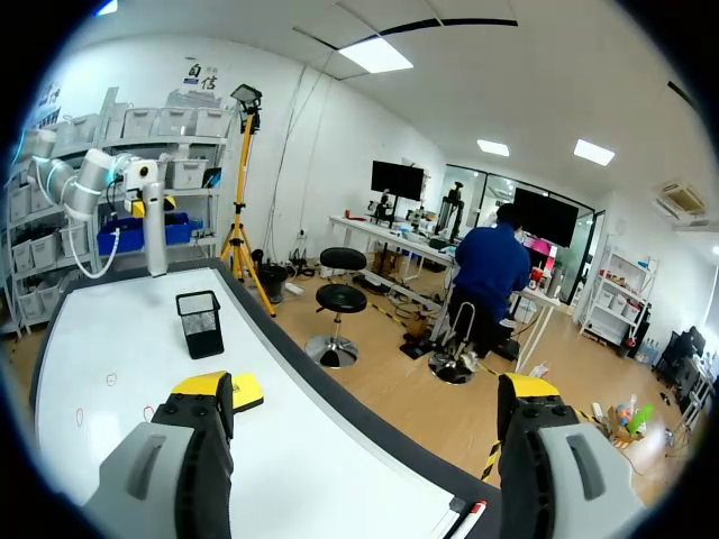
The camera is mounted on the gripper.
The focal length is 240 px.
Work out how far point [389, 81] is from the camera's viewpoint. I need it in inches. Its depth is about 90.7 in.
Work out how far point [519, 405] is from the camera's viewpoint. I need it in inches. Its depth is about 2.7 in.
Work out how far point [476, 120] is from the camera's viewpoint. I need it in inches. Its depth is about 109.4 in.
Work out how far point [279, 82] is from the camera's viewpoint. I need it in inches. Its depth is about 74.8 in.
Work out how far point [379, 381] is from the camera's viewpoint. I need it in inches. Its depth is about 56.4 in.
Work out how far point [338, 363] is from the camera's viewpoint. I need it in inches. Its depth is about 59.7 in.
